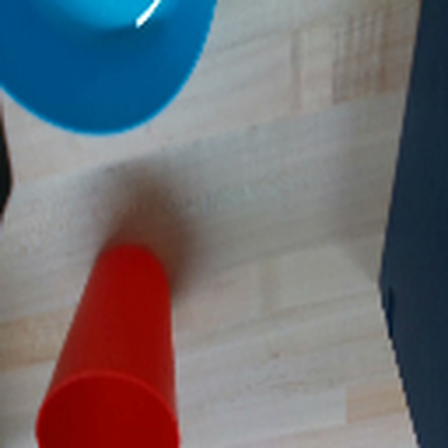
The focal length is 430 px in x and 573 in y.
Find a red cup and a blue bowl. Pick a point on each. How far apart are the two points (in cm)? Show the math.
Red cup: at (113, 386), depth ≈ 25.2 cm
Blue bowl: at (89, 78), depth ≈ 19.0 cm
Difference across the image ≈ 11.9 cm
Depth difference = 25.2 − 19.0 = 6.2 cm
Distance = √(difference across the image² + depth difference²) = √(11.9² + 6.2²) = 13.4 cm
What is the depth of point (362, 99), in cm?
22.7
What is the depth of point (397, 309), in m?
0.243
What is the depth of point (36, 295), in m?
0.268
